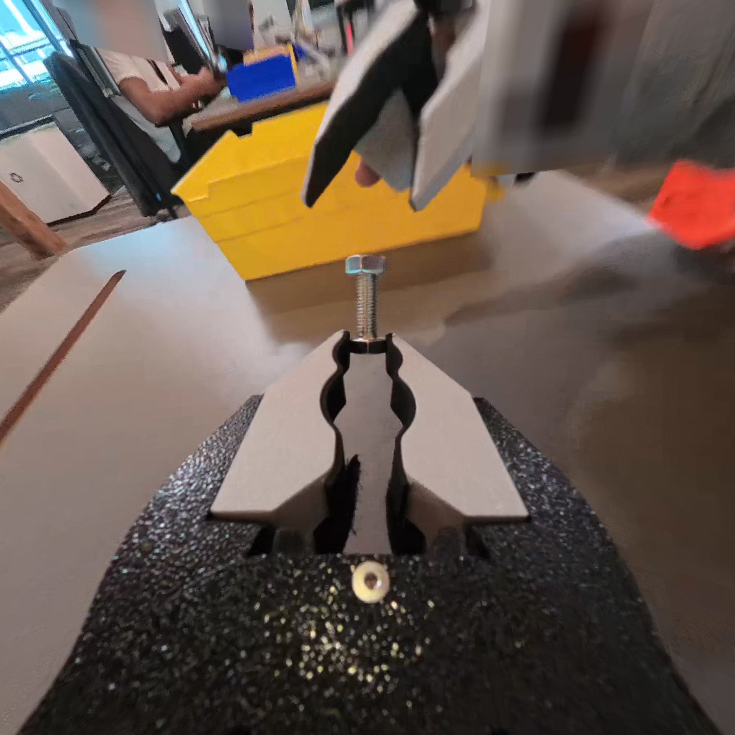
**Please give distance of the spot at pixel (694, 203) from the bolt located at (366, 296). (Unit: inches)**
63.6

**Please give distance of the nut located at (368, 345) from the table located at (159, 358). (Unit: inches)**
9.9

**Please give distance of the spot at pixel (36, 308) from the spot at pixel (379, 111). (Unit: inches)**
21.0

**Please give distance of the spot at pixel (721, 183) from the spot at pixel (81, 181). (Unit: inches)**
192.9

